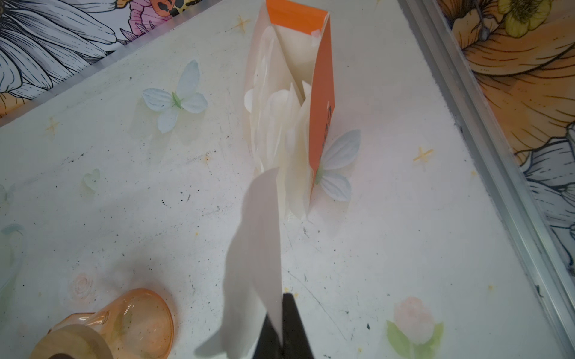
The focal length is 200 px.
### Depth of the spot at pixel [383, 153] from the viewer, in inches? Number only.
9.8

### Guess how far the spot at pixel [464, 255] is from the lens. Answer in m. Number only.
0.222

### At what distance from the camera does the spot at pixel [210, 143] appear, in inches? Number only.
11.6

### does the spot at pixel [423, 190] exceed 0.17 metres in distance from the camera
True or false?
True

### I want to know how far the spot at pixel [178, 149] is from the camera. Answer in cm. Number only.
30.5

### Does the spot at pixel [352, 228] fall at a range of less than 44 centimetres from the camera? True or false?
True

